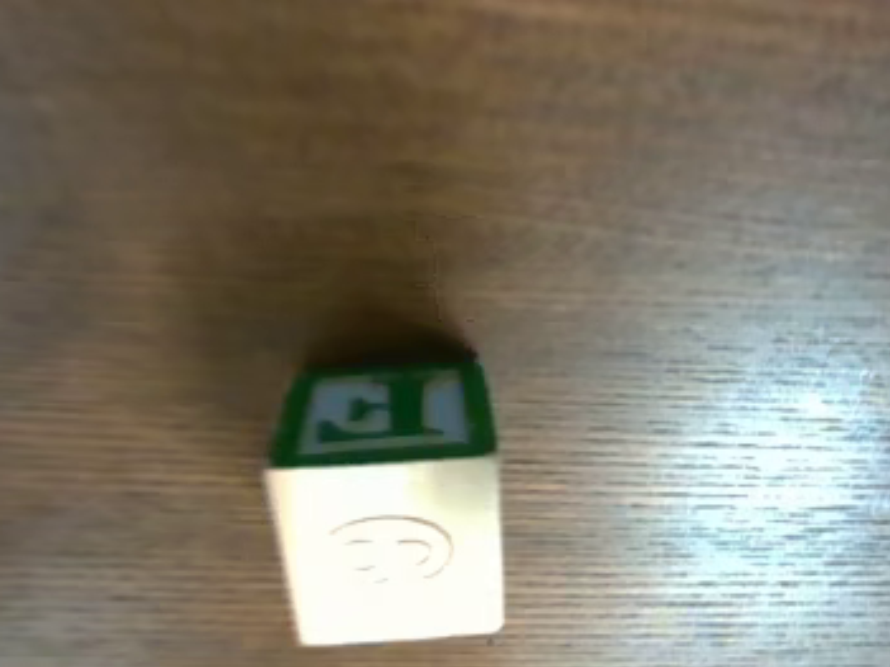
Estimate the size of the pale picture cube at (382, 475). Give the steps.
Real size: about 4.1 cm
Edge pixels: (377, 368), (391, 639)
Size in the image = sqrt((391 - 377)^2 + (639 - 368)^2) = 271 px
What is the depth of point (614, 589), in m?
0.159
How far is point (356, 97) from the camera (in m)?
0.111
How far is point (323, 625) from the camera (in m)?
0.116
